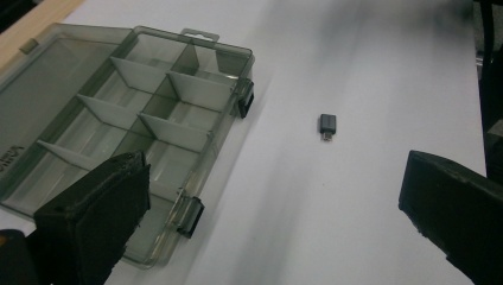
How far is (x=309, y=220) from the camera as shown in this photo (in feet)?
0.684

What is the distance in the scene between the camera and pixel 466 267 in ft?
0.219

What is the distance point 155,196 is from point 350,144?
0.181 meters

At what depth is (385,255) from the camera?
195mm

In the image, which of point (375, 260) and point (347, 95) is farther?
point (347, 95)

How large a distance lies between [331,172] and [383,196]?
0.046 metres

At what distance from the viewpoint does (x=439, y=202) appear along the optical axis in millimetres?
74

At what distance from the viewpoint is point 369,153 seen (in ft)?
0.773

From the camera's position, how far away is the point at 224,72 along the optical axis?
27.7cm

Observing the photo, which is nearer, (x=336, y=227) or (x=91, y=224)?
(x=91, y=224)

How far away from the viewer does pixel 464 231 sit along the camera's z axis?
0.221ft

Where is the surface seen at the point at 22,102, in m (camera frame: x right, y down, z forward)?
(-0.240, -0.042, 0.269)

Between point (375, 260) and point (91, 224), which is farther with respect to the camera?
point (375, 260)

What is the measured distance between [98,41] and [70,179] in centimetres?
16.9

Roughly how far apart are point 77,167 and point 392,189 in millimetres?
278

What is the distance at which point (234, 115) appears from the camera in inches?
9.68

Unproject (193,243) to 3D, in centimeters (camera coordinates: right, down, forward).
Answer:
(-4.5, 7.9, 20.2)

